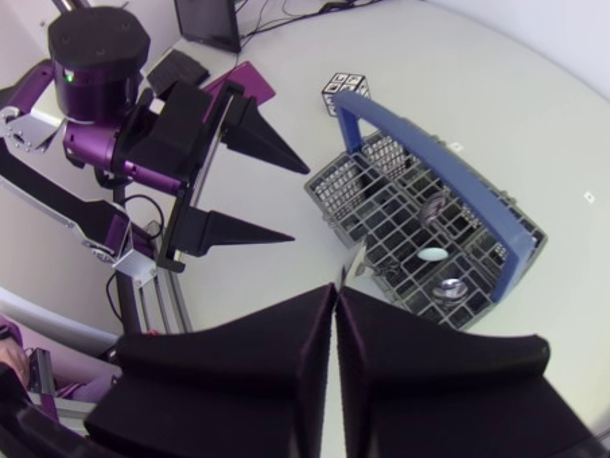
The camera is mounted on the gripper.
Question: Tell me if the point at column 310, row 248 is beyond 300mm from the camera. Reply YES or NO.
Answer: YES

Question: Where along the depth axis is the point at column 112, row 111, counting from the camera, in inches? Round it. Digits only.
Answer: 7

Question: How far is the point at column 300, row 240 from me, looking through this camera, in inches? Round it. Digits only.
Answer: 18

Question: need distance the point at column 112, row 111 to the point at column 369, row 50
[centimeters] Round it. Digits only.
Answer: 61

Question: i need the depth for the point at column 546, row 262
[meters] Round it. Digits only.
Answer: 0.30

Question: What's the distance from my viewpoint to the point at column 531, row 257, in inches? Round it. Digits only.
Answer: 8

